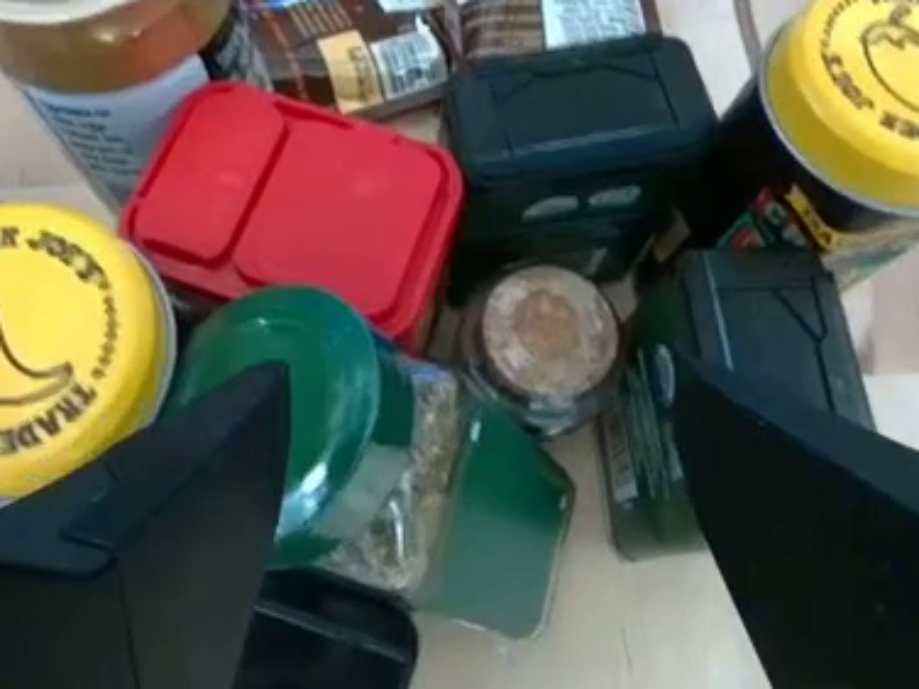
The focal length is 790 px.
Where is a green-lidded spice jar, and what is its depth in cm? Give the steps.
Pixel: (426, 492)
Edges: (313, 565), (439, 368)
Apparent size = √((439 - 313)² + (565 - 368)²) = 234 px
Physical size ≈ 3.9 cm
Distance from the camera = focal length × physical size / apparent size = 790 × 3.9 / 234 = 13.2 cm
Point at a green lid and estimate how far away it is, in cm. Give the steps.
Pixel: (292, 326)
Edges: (221, 308), (373, 514)
Apparent size = √((373 - 221)² + (514 - 308)²) = 256 px
Physical size ≈ 4.1 cm
Distance from the camera = focal length × physical size / apparent size = 790 × 4.1 / 256 = 12.7 cm
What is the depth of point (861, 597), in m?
0.066
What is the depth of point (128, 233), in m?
0.163
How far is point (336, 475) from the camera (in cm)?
11.4
